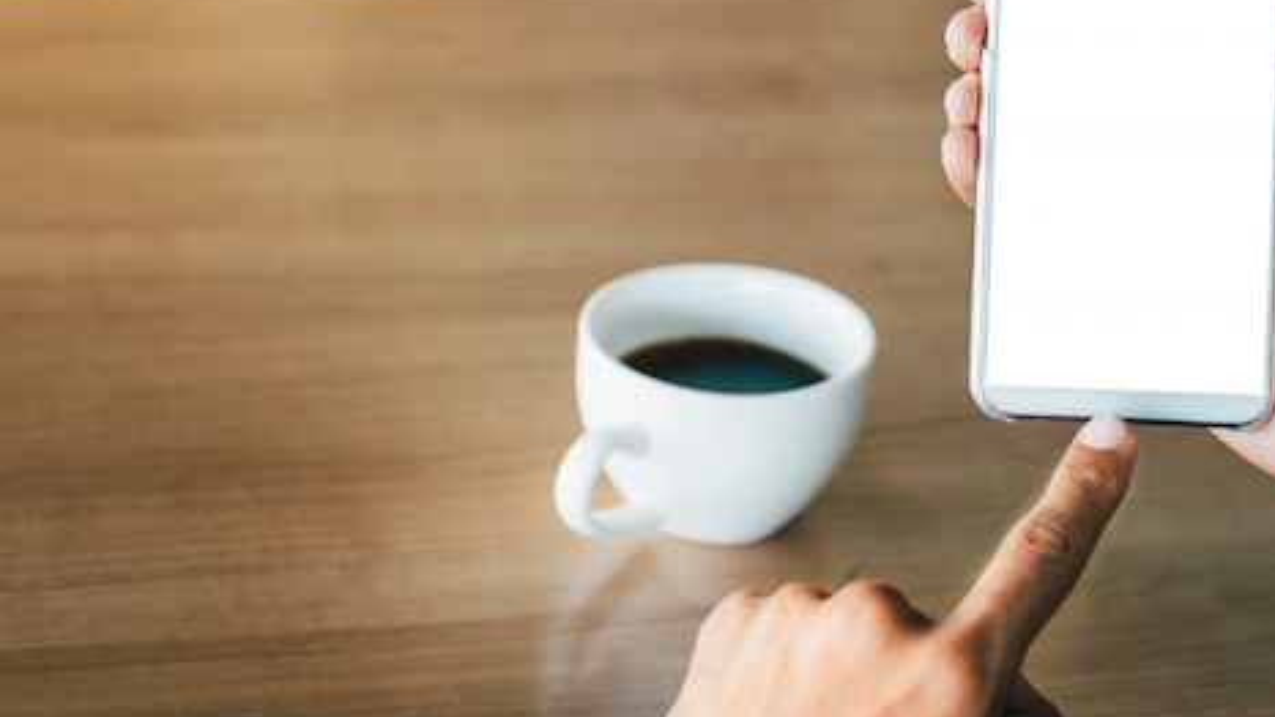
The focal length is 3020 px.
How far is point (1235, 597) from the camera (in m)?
0.833
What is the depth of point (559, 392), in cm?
89.4
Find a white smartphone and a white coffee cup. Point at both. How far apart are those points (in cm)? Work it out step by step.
White smartphone: pixel (1131, 110), depth ≈ 81.8 cm
White coffee cup: pixel (723, 422), depth ≈ 79.3 cm
Difference across the image ≈ 13.8 cm
Depth difference = 81.8 − 79.3 = 2.5 cm
Total distance = √(difference across the image² + depth difference²) = √(13.8² + 2.5²) = 14.0 cm
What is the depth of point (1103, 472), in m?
0.752
